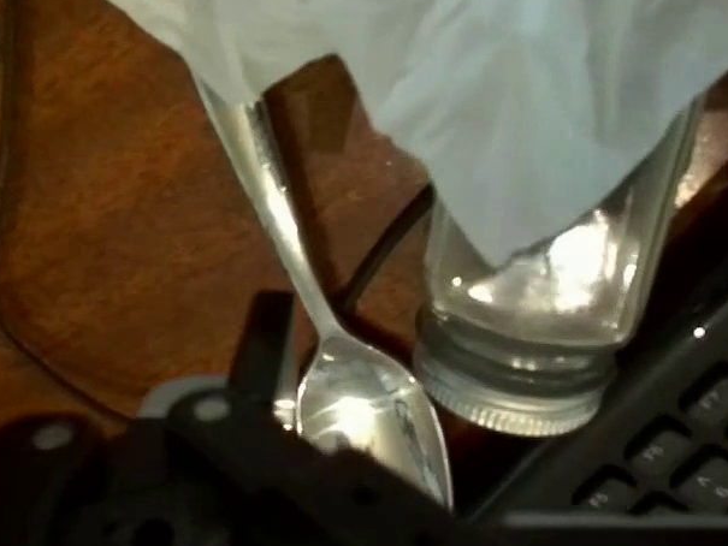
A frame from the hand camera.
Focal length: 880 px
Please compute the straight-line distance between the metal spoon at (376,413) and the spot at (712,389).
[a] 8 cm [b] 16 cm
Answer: a
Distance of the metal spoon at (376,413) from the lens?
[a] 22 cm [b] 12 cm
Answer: a
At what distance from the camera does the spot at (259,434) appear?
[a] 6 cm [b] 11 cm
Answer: b
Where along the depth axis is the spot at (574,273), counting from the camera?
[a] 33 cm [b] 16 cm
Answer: b
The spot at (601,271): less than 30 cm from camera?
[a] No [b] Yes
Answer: b
